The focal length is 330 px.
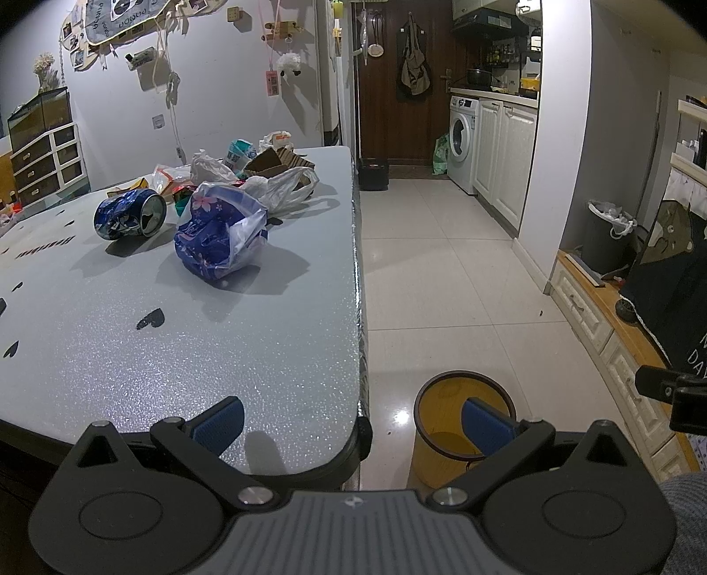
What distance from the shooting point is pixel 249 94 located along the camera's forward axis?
971 mm

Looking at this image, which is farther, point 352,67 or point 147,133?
point 352,67

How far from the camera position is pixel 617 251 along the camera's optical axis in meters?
1.056

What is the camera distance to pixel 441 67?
2.421m

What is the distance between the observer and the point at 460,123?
2.333m

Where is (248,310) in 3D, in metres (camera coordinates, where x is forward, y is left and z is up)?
(0.228, 0.075, 0.010)

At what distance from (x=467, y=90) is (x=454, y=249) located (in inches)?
59.42

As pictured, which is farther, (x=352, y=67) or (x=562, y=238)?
(x=352, y=67)

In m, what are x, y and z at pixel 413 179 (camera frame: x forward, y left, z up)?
(2.868, -0.570, 1.364)

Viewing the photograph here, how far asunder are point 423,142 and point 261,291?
3361 millimetres

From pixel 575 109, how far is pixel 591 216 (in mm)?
494

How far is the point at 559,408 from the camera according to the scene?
99.1cm

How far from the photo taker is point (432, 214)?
221.3 cm

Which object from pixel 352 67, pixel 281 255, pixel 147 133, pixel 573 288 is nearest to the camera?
pixel 281 255

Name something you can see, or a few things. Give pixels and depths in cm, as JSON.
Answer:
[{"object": "crushed blue can", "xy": [131, 215], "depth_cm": 31.3}, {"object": "blue flowered plastic bag", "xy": [219, 232], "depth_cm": 28.6}, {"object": "white plastic bag", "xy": [283, 186], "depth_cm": 34.6}, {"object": "grey table", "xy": [186, 354], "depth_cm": 19.7}, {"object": "yellow bin", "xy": [446, 425], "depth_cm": 94.2}]

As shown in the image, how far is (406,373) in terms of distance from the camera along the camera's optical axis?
1161 mm

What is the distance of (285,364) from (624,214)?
159.8cm

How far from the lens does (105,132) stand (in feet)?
3.171
